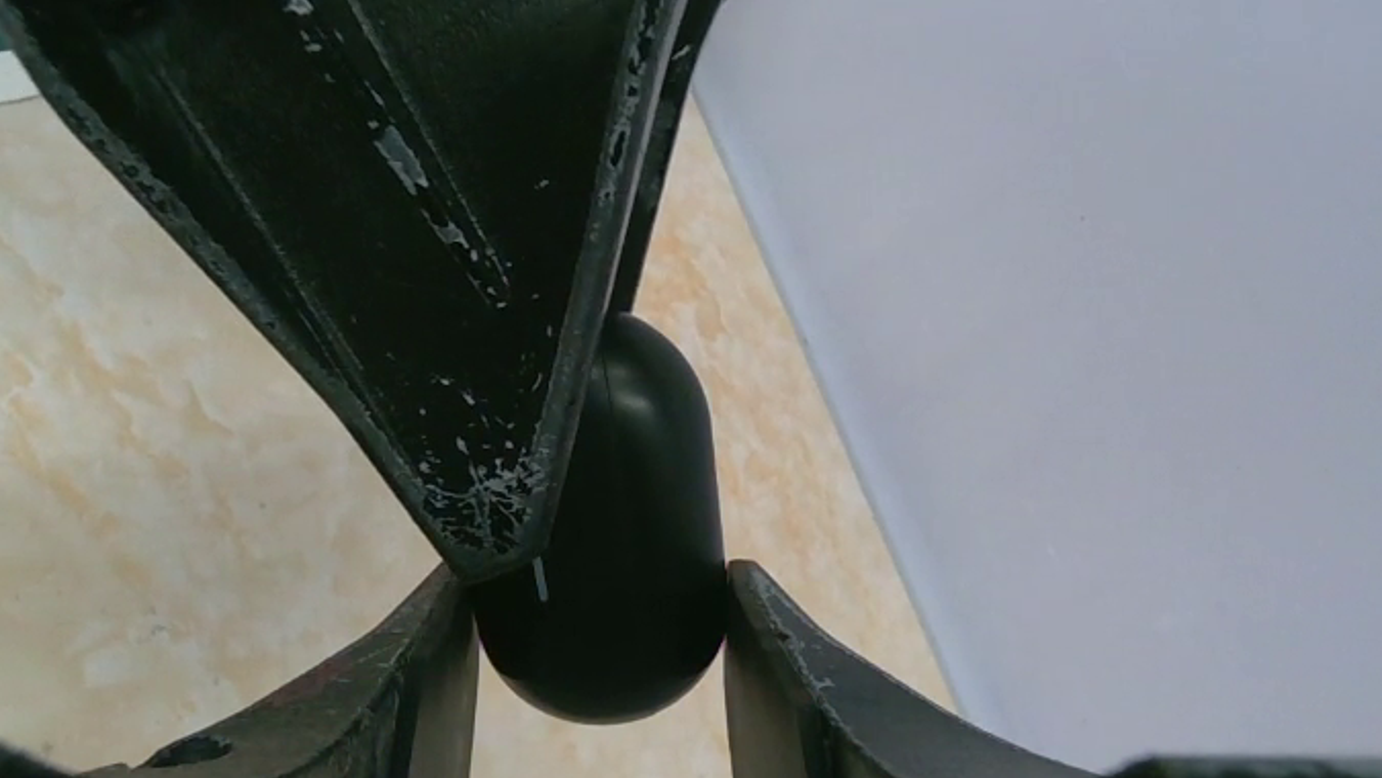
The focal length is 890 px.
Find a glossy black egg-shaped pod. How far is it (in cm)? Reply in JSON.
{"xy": [602, 619], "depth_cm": 12.7}
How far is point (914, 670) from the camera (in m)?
0.585
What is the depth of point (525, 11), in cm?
8.6
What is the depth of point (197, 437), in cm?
35.1
